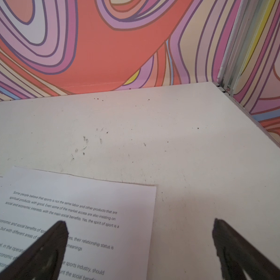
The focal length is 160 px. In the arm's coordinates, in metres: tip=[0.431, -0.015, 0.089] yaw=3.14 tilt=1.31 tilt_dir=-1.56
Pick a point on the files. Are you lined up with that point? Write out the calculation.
Files: pixel (80, 206)
Going straight down, the gripper lands at: (139, 263)
Error right in the image ≈ -0.069 m
Error up in the image ≈ 0.053 m
Image right, in the arm's axes = (cos(yaw), sin(yaw)) = (cos(3.14), sin(3.14)) = (-1.000, 0.002)
Image up, in the arm's axes = (-sin(yaw), cos(yaw)) = (-0.002, -1.000)
Move = error right × image right + error up × image up = -0.069 × (-1.000, 0.002) + 0.053 × (-0.002, -1.000) = (0.069, -0.053) m
Goal = tip + move = (0.431, -0.015) + (0.069, -0.053) = (0.500, -0.068) m
Length of the move = √(0.069² + (-0.053)²) = 0.087 m
Lined up (within 0.02 m)? 0.087 ≥ 0.02, so no
